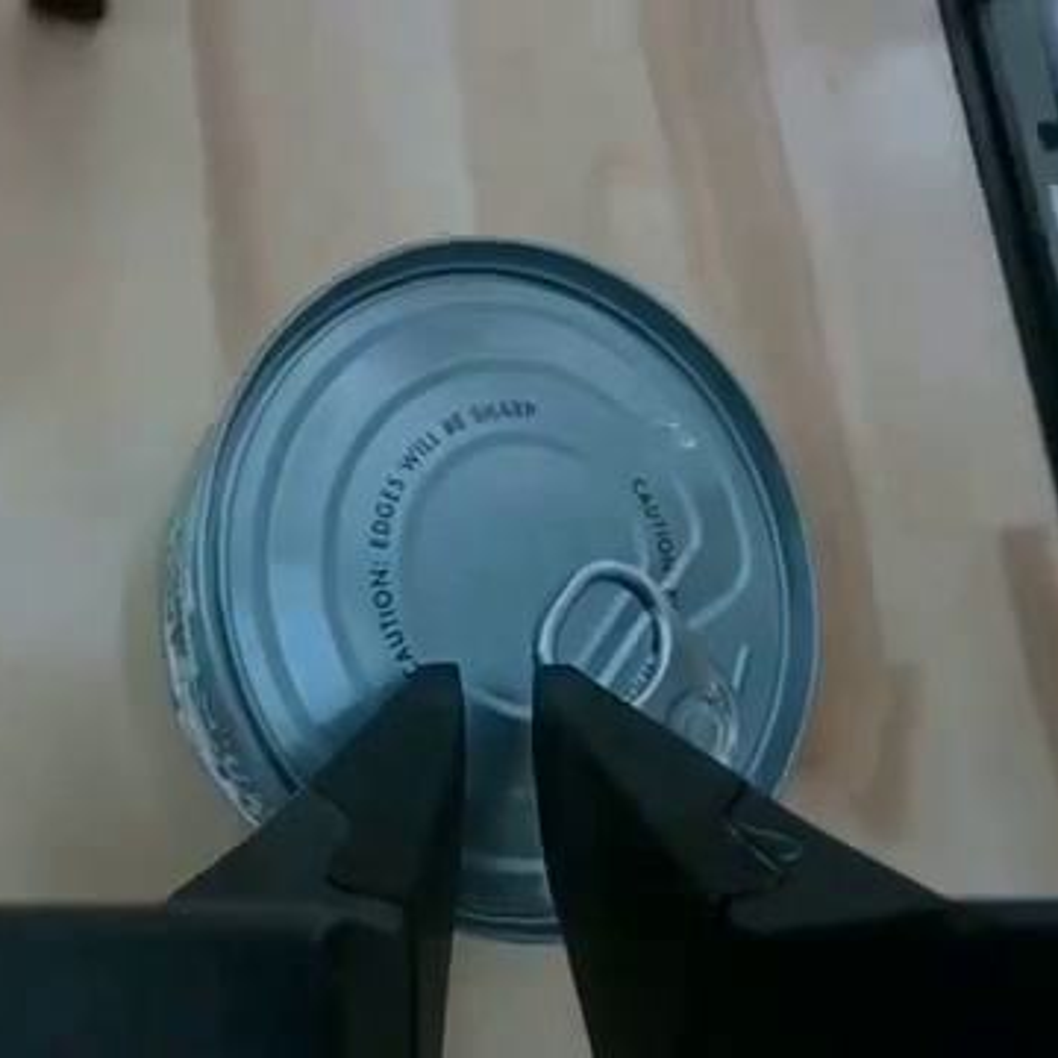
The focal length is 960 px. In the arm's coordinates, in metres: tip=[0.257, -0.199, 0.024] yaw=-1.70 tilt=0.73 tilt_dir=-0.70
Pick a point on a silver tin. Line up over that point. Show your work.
Silver tin: at (492, 430)
Spot straight below the gripper: (498, 703)
Error right in the image ≈ -0.001 m
Error up in the image ≈ 0.033 m
Image right, in the arm's axes = (cos(yaw), sin(yaw)) = (cos(-1.70), sin(-1.70)) = (-0.129, -0.992)
Image up, in the arm's axes = (-sin(yaw), cos(yaw)) = (0.992, -0.129)
Move = error right · image right + error up · image up = -0.001 · (-0.129, -0.992) + 0.033 · (0.992, -0.129) = (0.033, -0.003) m
Goal = tip + move = (0.257, -0.199) + (0.033, -0.003) = (0.290, -0.202) m
Length of the move = √(0.033² + (-0.003)²) = 0.033 m
Lined up before the move (within 0.02 m)? 0.033 ≥ 0.02, so no
